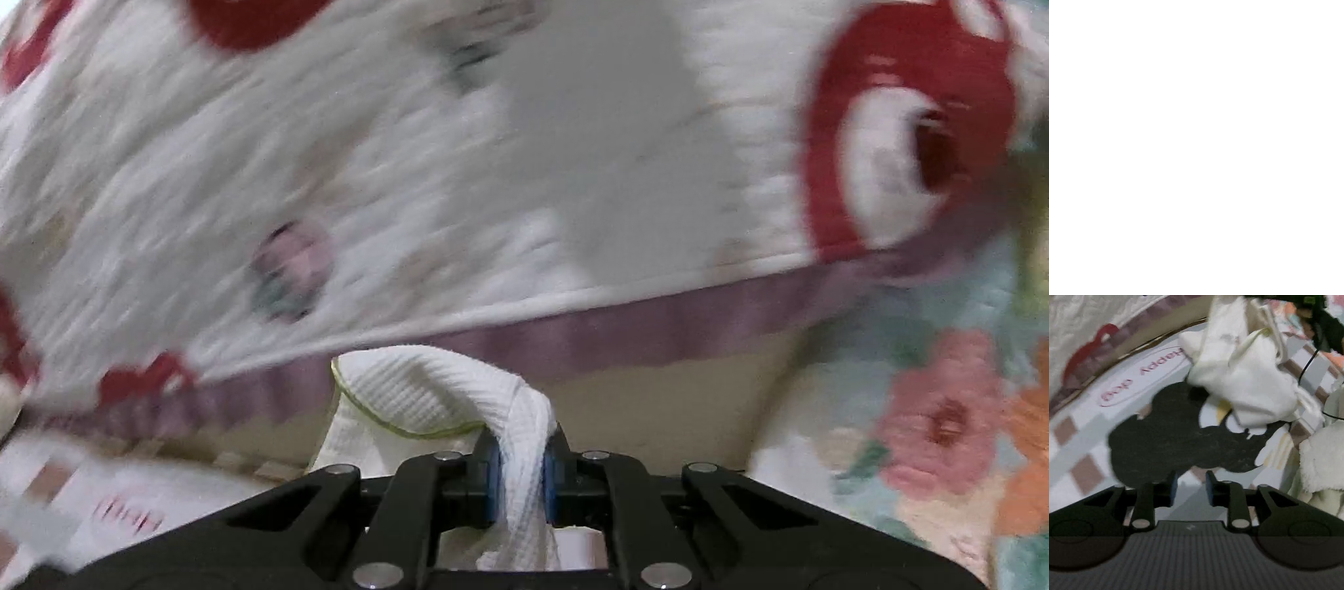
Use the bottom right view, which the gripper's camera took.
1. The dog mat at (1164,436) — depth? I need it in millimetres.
334 mm.
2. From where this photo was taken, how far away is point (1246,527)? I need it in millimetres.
62 mm.
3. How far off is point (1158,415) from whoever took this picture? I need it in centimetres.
34.8 cm.
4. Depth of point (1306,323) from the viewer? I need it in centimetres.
22.5 cm.
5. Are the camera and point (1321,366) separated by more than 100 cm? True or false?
False.
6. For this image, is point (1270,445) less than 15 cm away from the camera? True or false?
False.
